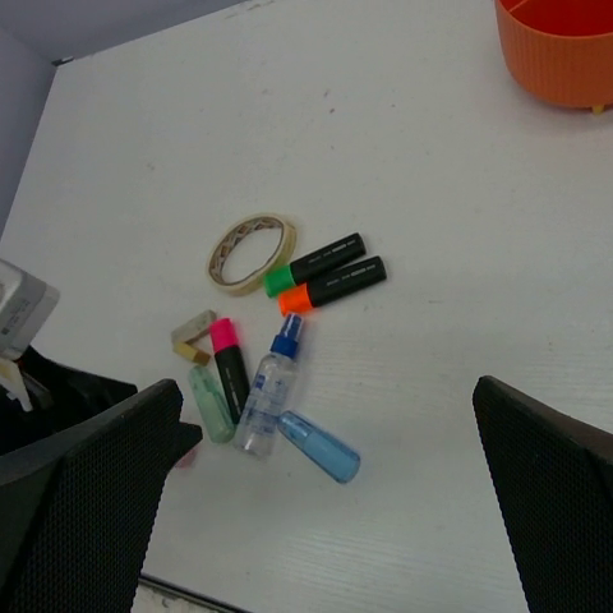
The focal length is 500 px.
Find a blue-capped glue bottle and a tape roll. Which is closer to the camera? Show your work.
Blue-capped glue bottle: pixel (275, 377), depth ~ 45.6 cm
Tape roll: pixel (247, 226), depth ~ 53.6 cm
Compare the depths: 45.6 < 53.6
Closer to the camera: blue-capped glue bottle
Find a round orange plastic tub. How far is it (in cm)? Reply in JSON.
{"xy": [584, 54], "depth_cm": 33.7}
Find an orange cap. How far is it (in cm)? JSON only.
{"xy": [294, 300], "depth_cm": 46.9}
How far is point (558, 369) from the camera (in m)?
0.365
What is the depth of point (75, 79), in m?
0.817
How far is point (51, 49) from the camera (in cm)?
85.7
